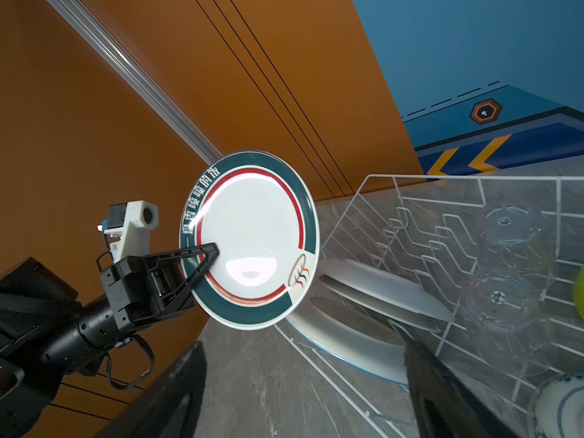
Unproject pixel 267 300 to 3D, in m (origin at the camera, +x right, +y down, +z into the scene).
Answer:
(-0.025, 0.080, 0.265)

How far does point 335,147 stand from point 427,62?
26.8cm

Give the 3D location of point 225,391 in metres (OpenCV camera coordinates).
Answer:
(-0.143, 0.350, 0.553)

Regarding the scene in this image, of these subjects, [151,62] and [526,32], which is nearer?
[526,32]

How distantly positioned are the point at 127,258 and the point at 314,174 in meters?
0.550

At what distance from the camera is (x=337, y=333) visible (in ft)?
0.884

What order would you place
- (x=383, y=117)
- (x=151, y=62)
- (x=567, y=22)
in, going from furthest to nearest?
(x=151, y=62) → (x=383, y=117) → (x=567, y=22)

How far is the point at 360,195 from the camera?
651 millimetres

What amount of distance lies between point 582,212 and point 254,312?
47.0cm

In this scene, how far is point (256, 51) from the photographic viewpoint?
1.734ft

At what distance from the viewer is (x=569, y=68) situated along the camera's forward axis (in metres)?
0.327

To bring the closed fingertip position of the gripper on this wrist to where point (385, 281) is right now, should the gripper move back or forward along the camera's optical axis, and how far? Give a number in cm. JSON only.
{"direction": "forward", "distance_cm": 19.9}

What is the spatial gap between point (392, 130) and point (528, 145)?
239 mm

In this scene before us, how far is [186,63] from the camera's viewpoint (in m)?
0.638

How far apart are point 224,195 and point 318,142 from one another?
40.6 cm

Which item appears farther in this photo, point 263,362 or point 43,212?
point 43,212

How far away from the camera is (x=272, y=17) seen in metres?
0.462

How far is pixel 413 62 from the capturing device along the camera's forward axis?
409 millimetres

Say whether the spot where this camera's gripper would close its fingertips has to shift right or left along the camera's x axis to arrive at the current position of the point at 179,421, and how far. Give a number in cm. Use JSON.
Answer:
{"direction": "left", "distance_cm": 4.0}

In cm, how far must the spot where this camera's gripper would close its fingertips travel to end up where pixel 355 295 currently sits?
21.8

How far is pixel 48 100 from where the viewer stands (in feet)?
2.027

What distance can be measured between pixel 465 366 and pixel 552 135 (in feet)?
1.286

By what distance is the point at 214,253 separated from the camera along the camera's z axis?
11.70 inches

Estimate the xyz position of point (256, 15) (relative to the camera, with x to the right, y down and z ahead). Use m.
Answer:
(-0.068, -0.371, 0.472)

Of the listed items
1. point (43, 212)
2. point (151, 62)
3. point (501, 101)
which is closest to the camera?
point (501, 101)

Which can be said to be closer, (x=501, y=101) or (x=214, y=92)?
(x=501, y=101)

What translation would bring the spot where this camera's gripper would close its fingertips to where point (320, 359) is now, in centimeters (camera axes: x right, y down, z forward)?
(4.9, 19.2, 35.9)
